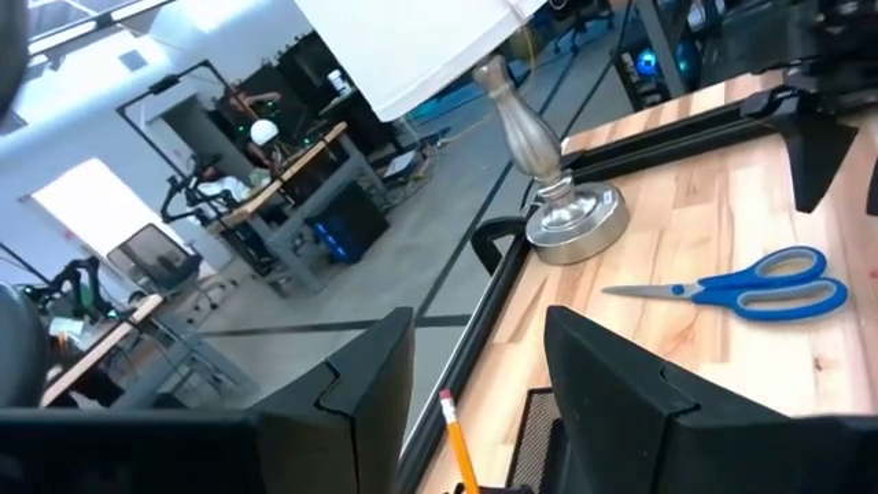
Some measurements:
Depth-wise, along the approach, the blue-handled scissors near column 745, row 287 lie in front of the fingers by 24 cm.
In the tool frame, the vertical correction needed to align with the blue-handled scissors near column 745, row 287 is 10 cm down.
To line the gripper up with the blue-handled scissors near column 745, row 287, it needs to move 24 cm to the right.
